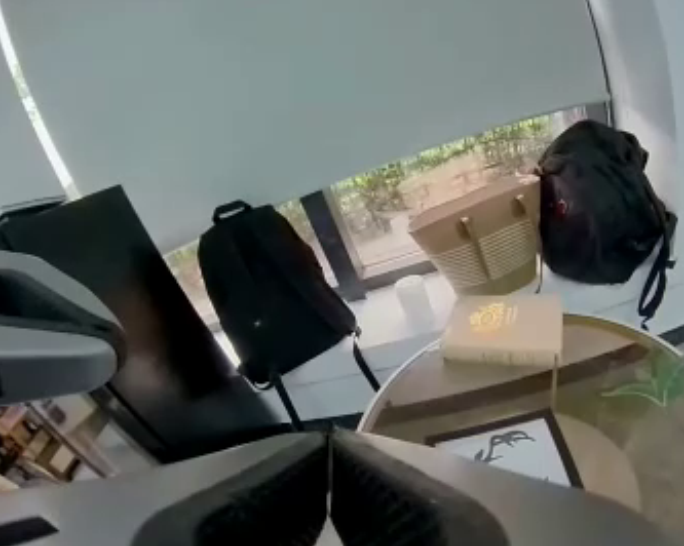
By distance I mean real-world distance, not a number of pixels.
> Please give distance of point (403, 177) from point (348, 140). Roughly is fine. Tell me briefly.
It comes to 43 cm.
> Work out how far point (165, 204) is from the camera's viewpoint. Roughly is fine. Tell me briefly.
Roughly 99 cm.
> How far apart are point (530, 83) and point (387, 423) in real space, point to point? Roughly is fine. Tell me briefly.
Somewhere around 92 cm.
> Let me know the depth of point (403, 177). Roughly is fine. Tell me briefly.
The camera is 120 cm from point (403, 177).
